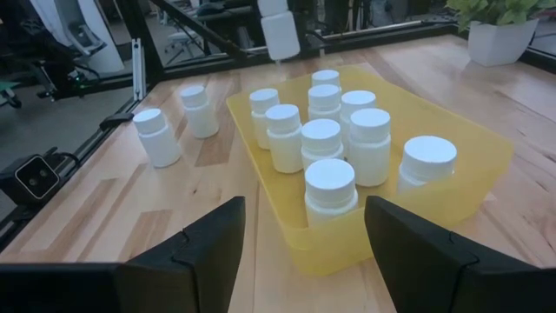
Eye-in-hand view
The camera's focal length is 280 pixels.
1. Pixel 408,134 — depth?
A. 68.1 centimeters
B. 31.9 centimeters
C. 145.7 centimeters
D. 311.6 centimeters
B
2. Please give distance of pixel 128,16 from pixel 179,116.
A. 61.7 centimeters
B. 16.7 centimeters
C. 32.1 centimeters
C
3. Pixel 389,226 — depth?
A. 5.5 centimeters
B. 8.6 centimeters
B
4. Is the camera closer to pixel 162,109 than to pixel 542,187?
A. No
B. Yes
A
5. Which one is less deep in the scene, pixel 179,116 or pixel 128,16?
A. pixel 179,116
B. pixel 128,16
A
